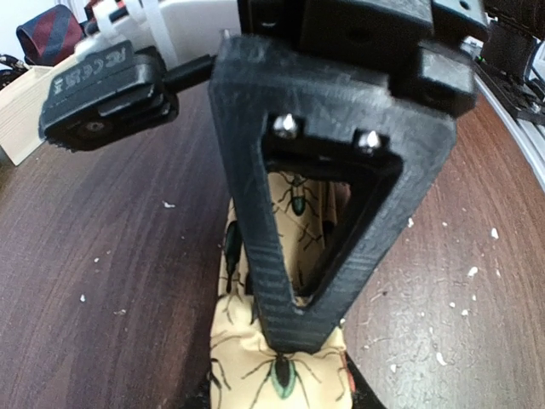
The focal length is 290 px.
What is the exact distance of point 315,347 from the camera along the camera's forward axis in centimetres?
7.8

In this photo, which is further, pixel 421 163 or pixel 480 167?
pixel 480 167

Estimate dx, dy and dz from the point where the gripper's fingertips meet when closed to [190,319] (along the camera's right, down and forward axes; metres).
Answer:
(-0.038, -0.009, 0.016)

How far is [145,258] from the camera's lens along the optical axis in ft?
0.415

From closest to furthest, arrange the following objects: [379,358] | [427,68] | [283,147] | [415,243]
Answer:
[427,68] → [283,147] → [379,358] → [415,243]

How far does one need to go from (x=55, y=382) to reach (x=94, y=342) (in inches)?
1.19

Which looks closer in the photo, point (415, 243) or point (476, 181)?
point (415, 243)

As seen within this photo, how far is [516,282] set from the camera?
109mm

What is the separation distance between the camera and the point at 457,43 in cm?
5.1

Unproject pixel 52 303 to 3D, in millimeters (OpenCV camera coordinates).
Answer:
(-116, 46, 110)

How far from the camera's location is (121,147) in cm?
18.1

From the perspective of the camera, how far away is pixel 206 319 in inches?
4.28

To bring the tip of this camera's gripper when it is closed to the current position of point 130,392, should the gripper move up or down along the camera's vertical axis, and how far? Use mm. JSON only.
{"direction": "down", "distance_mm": 18}

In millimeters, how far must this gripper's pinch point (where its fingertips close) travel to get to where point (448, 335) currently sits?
70

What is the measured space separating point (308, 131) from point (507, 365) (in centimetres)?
12.9

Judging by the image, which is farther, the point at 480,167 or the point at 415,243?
the point at 480,167

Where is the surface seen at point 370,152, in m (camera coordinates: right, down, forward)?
(0.022, -0.015, 0.066)

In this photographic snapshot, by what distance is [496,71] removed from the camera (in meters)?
0.233

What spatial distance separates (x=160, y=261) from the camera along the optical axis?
126 millimetres

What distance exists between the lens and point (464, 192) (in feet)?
0.481

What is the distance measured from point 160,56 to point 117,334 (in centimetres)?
11.3

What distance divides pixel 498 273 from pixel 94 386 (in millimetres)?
195

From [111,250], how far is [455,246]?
175 millimetres

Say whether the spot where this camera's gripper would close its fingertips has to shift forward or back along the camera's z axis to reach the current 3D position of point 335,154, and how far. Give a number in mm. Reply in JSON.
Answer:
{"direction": "back", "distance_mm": 23}

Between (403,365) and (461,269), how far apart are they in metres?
0.056

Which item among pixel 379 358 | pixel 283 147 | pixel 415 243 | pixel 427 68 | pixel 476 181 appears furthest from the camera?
pixel 476 181

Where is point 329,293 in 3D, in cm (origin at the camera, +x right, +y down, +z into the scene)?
(1.4, 2.2, 7.6)
